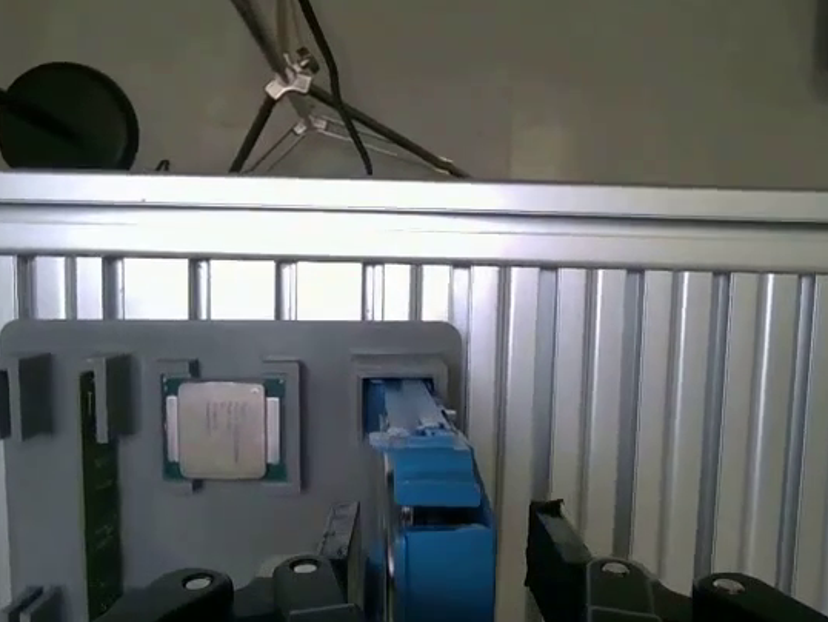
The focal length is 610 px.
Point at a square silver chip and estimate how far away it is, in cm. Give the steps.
Position in the image: (220, 413)
Edges: (222, 382), (222, 478)
Apparent span = 478 - 382 = 96 px
True span ≈ 4.1 cm
Depth = focal length * true span / apparent span = 610 * 4.1 / 96 = 26.1 cm
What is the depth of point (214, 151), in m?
1.09
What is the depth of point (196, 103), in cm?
108.9
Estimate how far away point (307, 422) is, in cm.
27.1
